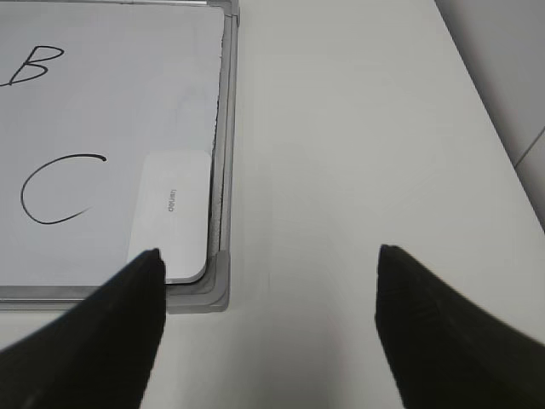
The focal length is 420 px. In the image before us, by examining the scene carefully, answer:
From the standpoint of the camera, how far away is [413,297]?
96 mm

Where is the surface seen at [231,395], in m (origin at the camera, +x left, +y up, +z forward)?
(0.032, -0.152, 0.308)

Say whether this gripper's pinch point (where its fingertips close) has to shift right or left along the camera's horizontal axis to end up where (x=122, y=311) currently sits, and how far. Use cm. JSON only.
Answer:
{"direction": "left", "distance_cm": 3.1}

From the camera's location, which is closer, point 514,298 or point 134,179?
point 514,298

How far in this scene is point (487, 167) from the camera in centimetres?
45.4

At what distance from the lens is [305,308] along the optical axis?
0.350 meters

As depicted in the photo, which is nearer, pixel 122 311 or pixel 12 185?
pixel 122 311

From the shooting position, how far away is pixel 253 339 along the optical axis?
333 mm

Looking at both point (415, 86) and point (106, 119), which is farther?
point (415, 86)

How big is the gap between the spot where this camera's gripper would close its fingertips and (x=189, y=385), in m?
0.233

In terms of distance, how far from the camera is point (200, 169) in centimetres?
38.5

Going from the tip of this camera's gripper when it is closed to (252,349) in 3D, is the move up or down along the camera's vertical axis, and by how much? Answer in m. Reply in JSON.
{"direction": "down", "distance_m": 0.100}

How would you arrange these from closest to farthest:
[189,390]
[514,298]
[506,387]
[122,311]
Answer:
[506,387]
[122,311]
[189,390]
[514,298]

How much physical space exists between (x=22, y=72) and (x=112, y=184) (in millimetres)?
214

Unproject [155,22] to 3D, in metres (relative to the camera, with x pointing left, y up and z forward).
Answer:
(0.161, 0.225, 0.570)

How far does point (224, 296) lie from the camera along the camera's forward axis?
33.9 centimetres

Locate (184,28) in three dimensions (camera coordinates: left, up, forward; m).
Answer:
(0.121, 0.215, 0.565)

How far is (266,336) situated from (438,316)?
0.269 metres

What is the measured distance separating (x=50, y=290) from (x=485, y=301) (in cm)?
36.2

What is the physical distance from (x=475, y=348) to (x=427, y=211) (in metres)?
0.362

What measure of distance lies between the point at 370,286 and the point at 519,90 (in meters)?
0.292

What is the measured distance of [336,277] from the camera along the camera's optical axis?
1.208ft

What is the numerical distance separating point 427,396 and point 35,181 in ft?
1.345

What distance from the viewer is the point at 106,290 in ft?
0.304

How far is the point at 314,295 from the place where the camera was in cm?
35.7

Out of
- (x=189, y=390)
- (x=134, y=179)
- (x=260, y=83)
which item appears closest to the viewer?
(x=189, y=390)

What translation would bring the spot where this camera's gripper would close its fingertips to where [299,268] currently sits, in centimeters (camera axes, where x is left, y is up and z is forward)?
(-2.3, -4.6, 25.1)
